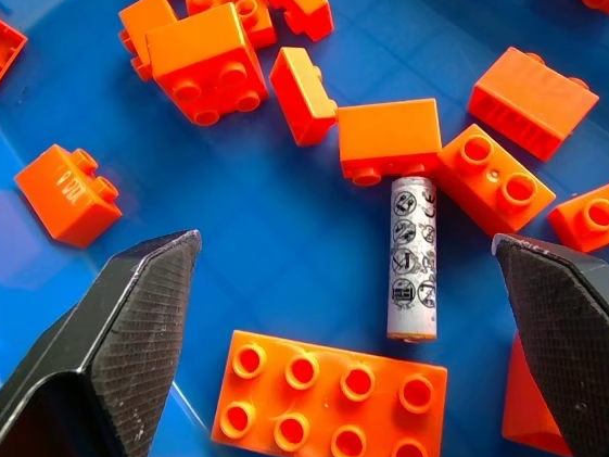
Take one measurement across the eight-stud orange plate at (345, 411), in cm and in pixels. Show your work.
Actual size ≈ 6.0 cm
Edge pixels: (220, 389), (441, 429)
Size in the image = √((441 - 220)² + (429 - 389)²) = 225 px
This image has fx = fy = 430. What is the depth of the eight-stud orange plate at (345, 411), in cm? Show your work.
Distance = focal length · actual size / size in the image = 430 · 6.0 / 225 = 11.5 cm
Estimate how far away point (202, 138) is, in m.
0.16
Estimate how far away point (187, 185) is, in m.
0.15
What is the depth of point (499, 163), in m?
0.12
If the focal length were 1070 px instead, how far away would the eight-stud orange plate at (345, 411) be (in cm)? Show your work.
Distance = focal length · actual size / size in the image = 1070 · 6.0 / 225 = 28.5 cm
